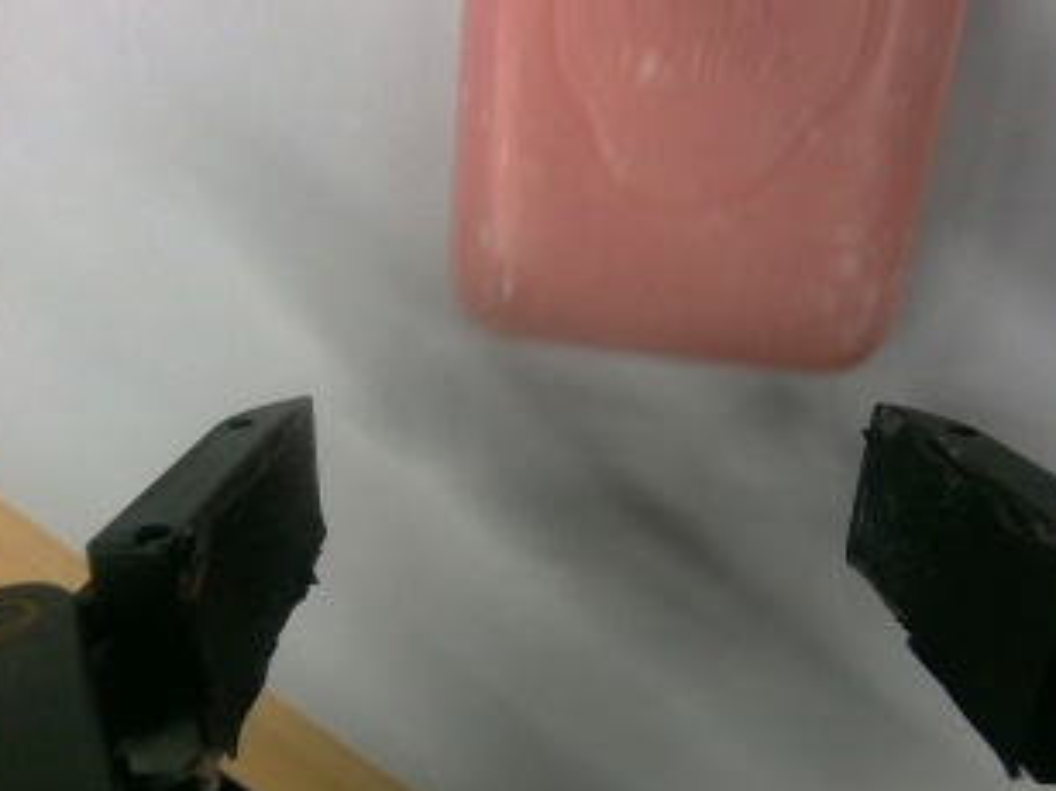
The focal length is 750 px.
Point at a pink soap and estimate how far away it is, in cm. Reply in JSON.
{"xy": [706, 170], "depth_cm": 8.4}
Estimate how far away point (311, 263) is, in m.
0.123
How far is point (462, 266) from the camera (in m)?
0.095
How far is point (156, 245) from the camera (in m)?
0.125
